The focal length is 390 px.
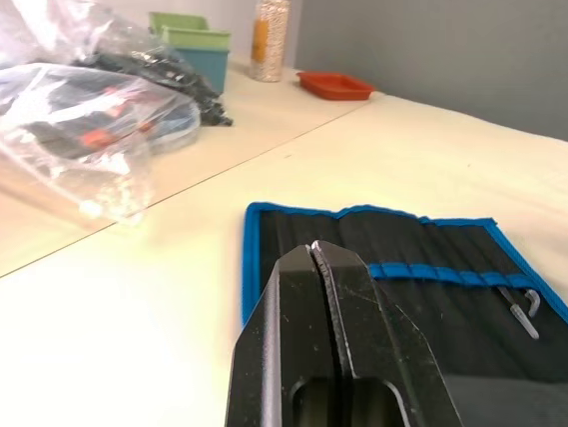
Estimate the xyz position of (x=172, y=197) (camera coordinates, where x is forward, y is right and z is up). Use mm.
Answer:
(293, -84, 12)

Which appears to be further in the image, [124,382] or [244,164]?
[244,164]

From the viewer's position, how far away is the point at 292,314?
0.065 m

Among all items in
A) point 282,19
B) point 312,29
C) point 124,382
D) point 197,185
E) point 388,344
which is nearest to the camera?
point 388,344

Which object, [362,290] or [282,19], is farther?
[282,19]

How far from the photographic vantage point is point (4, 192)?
0.261 m

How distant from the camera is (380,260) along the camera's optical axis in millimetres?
266

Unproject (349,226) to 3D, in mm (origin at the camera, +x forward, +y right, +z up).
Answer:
(294, 49, -10)

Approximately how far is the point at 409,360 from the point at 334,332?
0.012 meters

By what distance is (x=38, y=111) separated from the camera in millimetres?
262

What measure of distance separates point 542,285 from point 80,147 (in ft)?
1.096

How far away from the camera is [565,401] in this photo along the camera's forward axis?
0.193 meters

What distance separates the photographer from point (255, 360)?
0.061 metres

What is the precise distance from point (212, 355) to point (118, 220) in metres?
0.115

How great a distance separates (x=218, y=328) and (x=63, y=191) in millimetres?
145

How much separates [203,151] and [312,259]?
0.326 meters

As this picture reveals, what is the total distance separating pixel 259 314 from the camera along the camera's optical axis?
0.226ft

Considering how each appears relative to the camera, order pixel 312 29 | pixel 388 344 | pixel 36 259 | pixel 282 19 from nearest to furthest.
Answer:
pixel 388 344 → pixel 36 259 → pixel 282 19 → pixel 312 29

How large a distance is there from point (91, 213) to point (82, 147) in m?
0.049

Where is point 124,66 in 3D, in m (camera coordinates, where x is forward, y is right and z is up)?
(0.327, -0.134, 0.123)

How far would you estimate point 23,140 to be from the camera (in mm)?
250

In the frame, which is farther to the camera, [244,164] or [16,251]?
[244,164]

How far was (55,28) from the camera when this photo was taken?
30.4 centimetres
